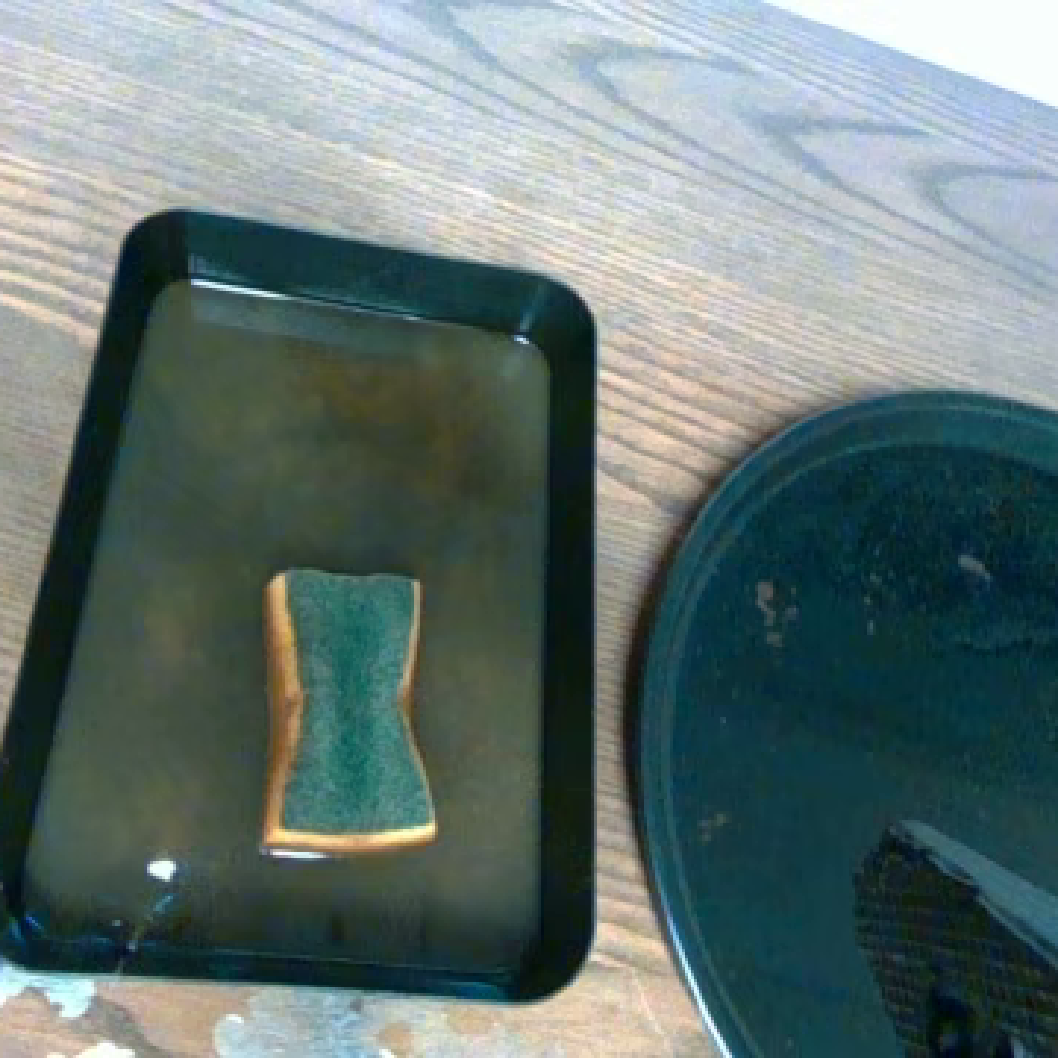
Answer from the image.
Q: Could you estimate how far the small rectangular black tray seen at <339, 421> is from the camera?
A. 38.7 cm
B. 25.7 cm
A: A
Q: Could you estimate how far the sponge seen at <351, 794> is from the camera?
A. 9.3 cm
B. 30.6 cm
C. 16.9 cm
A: B
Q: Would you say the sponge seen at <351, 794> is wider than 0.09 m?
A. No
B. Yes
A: A
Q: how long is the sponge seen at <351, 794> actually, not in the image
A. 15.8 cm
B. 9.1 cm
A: B
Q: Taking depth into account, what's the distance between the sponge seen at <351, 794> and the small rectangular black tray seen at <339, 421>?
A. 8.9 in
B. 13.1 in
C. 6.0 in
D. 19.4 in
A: C
